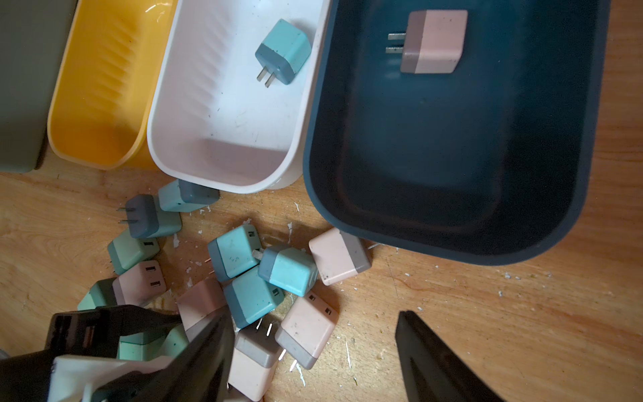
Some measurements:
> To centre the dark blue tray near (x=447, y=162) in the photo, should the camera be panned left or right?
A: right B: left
A
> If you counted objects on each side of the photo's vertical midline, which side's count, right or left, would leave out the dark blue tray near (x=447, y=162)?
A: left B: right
A
